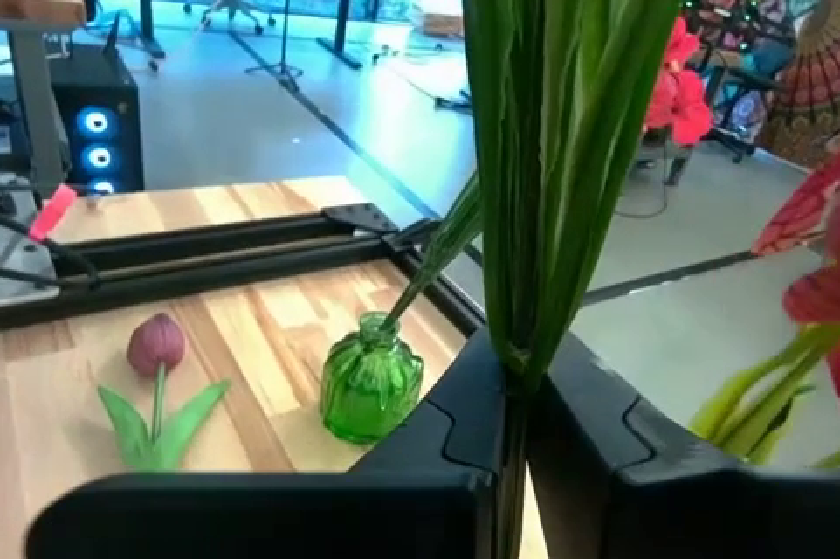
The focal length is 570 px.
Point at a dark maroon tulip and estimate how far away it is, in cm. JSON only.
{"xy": [154, 350], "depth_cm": 38.0}
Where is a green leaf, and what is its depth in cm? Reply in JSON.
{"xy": [131, 434], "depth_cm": 33.7}
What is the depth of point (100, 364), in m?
0.387
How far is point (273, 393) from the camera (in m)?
0.399
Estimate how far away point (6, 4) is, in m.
1.058
